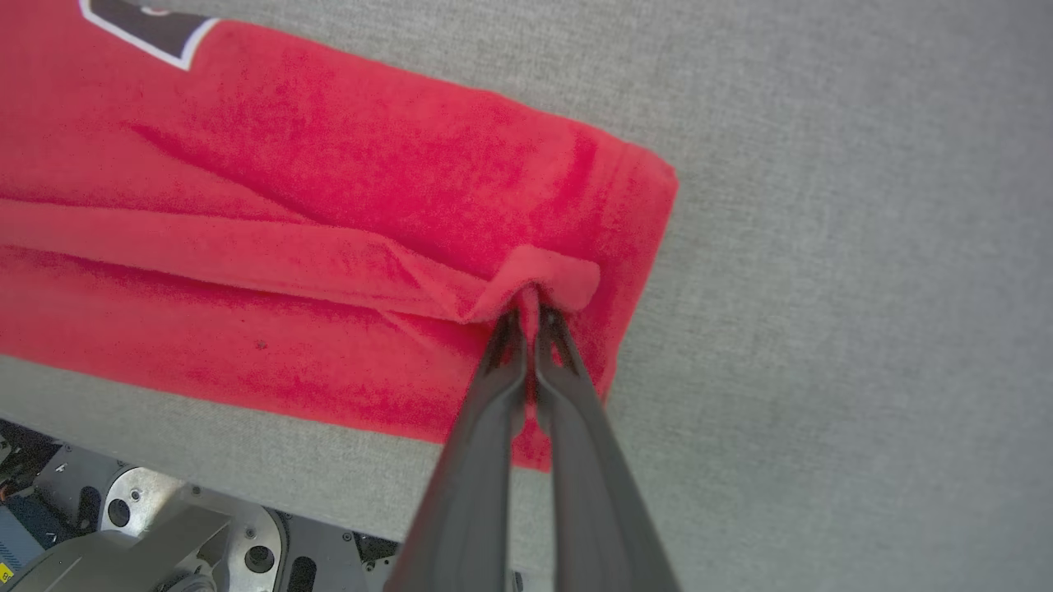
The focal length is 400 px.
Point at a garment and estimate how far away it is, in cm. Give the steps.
Location: (286, 206)
Edge pixels: (278, 412), (348, 55)
Apparent size = √((348 − 278)² + (412 − 55)²) = 364 px
Actual size ≈ 12.3 cm
Distance = focal length × actual size / apparent size = 400 × 12.3 / 364 = 13.5 cm
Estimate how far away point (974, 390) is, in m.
0.145
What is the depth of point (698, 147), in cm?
13.2
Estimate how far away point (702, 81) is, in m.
0.131
